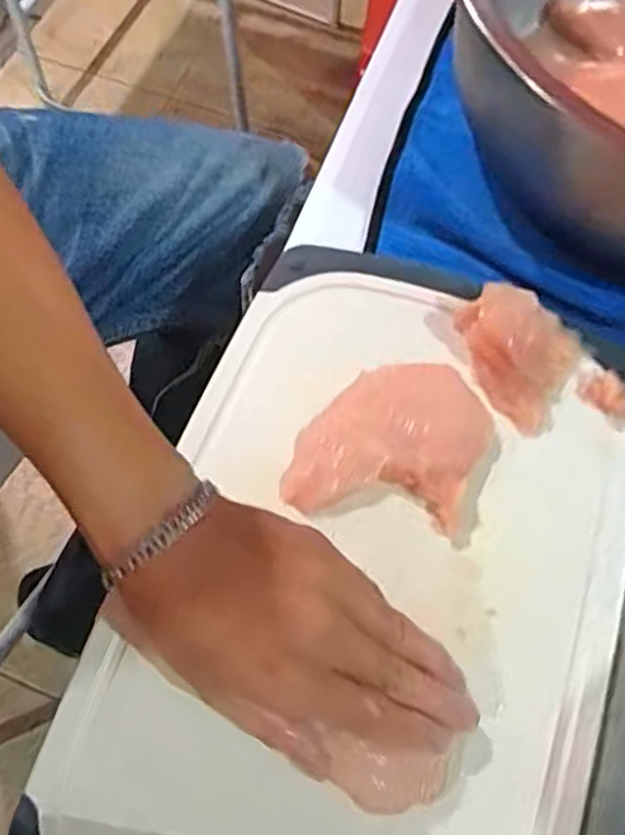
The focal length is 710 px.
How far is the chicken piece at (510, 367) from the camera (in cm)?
39.4
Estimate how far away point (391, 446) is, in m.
0.368
